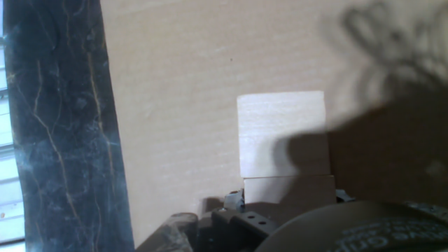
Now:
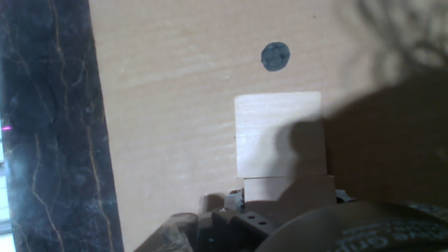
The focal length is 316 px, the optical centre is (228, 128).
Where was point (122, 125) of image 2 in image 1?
[122, 50]
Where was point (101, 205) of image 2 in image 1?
[102, 126]
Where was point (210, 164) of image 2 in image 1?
[207, 86]
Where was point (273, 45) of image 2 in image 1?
out of view
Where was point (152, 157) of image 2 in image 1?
[152, 80]
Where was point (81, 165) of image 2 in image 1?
[82, 89]
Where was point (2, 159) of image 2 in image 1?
[4, 85]
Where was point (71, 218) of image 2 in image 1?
[72, 139]
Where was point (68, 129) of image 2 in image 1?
[70, 55]
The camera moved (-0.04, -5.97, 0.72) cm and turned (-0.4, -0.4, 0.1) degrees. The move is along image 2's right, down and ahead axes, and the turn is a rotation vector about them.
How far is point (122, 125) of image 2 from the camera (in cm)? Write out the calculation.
Same point in image 1: (122, 50)
Lens distortion: small
With the camera's turn undone = (122, 50) rotated by (0.4, 0.4, -0.1) degrees = (124, 48)
Disparity in y = 48 - 125 = -77 px
Pixels from centre = 48 - 128 = -80 px
Depth = (focal length × move down - pixels from centre × move ahead) / disparity = (316 × (-5.97) - (-80) × 0.72) / (-77) = (-1886.52 - (-57.6)) / (-77) = -1828.92 / (-77) = 23.8 cm
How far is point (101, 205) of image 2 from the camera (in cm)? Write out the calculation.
Same point in image 1: (102, 126)
Lens distortion: small
With the camera's turn undone = (102, 126) rotated by (0.4, 0.4, -0.1) degrees = (105, 124)
Disparity in y = 124 - 205 = -81 px
Pixels from centre = 124 - 128 = -4 px
Depth = (focal length × move down - pixels from centre × move ahead) / disparity = (316 × (-5.97) - (-4) × 0.72) / (-81) = (-1886.52 - (-2.88)) / (-81) = -1883.64 / (-81) = 23.3 cm
